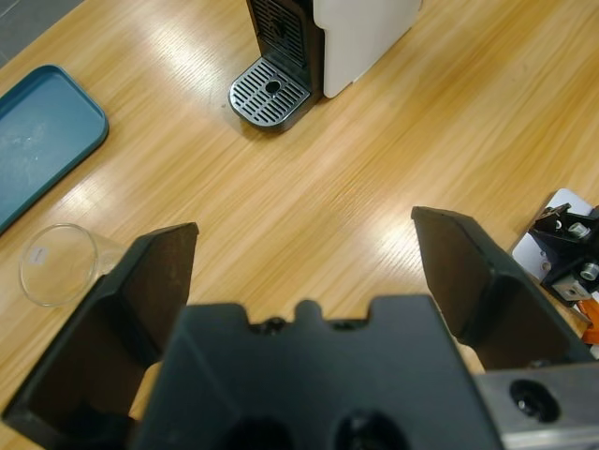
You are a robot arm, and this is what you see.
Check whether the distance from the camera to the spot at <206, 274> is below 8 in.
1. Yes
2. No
2.
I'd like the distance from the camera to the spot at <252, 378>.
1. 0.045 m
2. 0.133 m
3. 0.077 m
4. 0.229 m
1.
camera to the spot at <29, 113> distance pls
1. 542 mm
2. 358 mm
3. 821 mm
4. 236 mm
2.
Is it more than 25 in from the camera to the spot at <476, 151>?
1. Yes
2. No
2.
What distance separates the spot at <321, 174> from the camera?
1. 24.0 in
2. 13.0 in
2.
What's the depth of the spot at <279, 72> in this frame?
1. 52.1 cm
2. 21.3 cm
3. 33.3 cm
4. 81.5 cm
3.
